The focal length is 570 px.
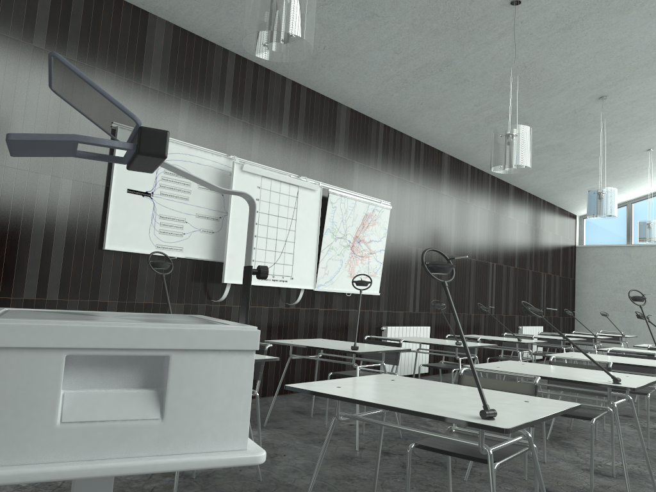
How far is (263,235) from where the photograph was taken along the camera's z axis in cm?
527

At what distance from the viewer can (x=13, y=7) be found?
12.8ft

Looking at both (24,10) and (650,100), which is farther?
(650,100)

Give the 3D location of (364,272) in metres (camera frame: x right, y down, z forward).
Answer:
(0.43, 0.31, 6.69)

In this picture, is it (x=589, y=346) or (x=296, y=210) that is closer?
(x=296, y=210)

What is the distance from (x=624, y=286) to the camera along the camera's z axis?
1236 centimetres

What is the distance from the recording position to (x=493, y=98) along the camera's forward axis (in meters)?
7.10

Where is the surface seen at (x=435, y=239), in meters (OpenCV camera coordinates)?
(1.55, -0.09, 8.17)

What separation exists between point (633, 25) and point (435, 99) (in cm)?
221

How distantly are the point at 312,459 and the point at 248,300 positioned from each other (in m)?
2.44

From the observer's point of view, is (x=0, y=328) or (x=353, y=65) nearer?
(x=0, y=328)

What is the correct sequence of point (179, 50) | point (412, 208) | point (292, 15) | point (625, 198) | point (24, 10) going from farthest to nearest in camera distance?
point (625, 198) → point (412, 208) → point (179, 50) → point (24, 10) → point (292, 15)

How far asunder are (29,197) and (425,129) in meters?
5.15

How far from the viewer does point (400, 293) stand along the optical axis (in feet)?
24.4

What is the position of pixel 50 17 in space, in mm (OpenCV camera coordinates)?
(-1999, -1644, 4090)

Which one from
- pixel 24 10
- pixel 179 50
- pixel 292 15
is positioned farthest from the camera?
pixel 179 50

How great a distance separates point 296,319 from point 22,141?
4.83m

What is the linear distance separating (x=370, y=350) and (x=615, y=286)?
409 inches

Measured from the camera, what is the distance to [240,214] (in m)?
5.06

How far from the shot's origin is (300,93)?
20.0ft

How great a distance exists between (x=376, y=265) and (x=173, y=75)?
323 centimetres

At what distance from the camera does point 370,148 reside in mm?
7007

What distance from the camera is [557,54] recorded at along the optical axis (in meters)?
6.38
